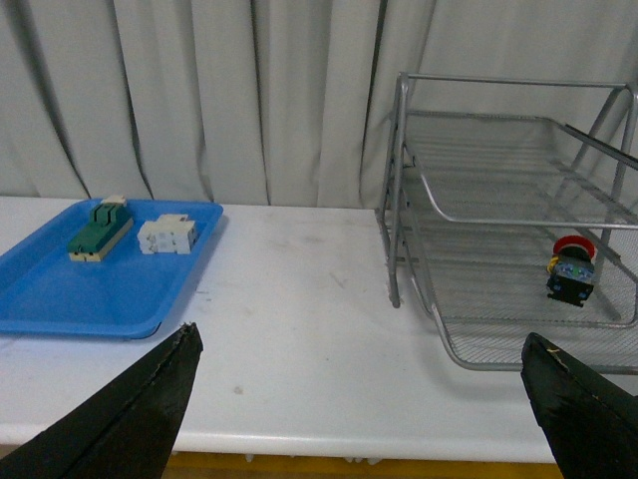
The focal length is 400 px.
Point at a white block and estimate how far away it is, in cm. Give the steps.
Pixel: (167, 234)
Endpoints: (138, 234), (196, 234)
Apparent size = 196 − 138 = 58 px
True size ≈ 8.7 cm
Distance = focal length × true size / apparent size = 400 × 8.7 / 58 = 60.0 cm
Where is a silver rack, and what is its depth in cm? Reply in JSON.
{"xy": [399, 190], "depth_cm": 51.2}
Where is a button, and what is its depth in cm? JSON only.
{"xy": [572, 270], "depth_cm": 38.9}
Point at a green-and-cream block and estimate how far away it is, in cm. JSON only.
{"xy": [99, 228], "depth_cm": 62.6}
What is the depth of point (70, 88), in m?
0.628
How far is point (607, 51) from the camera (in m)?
0.582
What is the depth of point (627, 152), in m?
0.496
